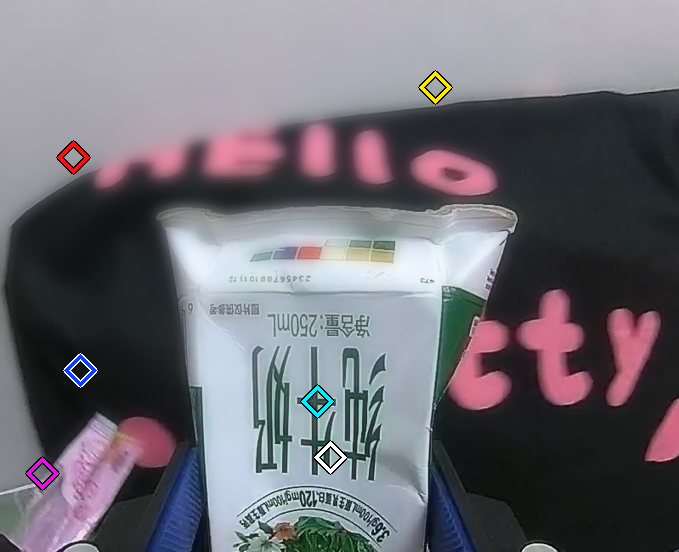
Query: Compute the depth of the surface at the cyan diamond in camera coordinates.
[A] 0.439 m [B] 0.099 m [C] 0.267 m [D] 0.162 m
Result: [B] 0.099 m
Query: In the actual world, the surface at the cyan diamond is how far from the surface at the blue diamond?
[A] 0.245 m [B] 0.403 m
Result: [A] 0.245 m
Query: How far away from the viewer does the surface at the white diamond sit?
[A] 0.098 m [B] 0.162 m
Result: [A] 0.098 m
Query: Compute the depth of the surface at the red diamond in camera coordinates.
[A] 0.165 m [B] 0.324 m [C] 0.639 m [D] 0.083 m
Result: [B] 0.324 m
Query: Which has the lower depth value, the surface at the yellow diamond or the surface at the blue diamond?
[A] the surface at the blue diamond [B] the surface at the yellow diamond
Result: [A] the surface at the blue diamond
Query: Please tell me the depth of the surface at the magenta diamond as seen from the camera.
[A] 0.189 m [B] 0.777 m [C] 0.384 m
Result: [C] 0.384 m
